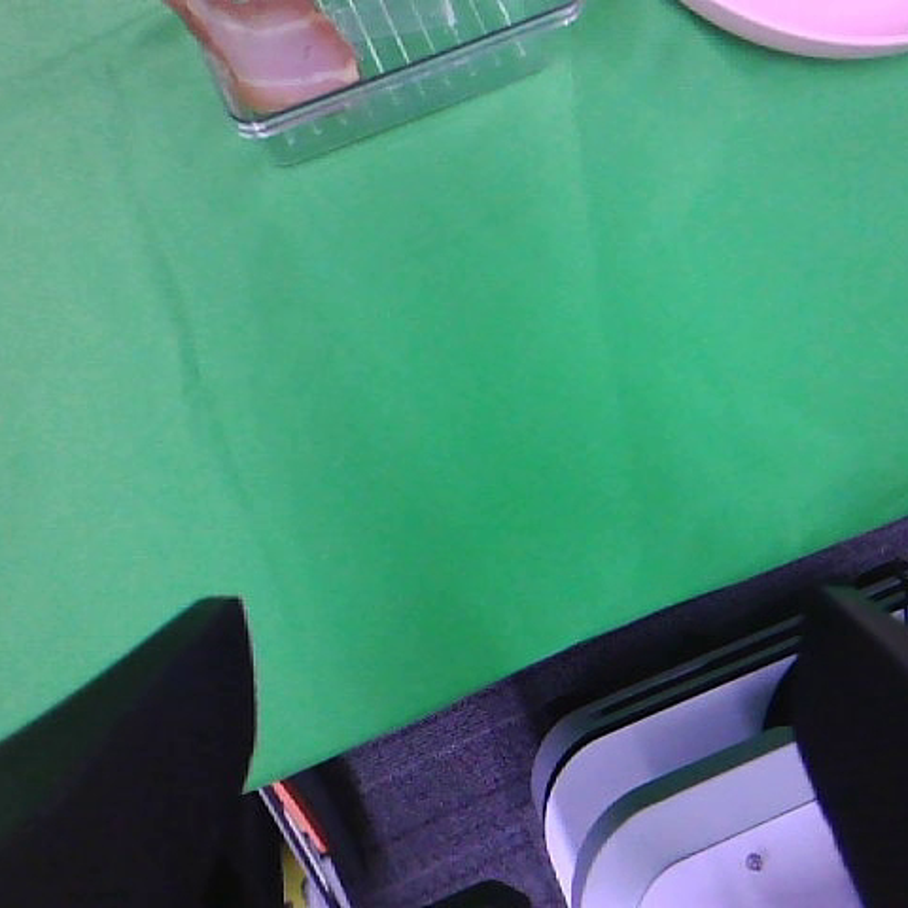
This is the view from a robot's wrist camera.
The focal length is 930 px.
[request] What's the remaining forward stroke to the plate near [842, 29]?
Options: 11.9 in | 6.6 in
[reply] 11.9 in
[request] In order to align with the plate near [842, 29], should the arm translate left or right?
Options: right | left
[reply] right
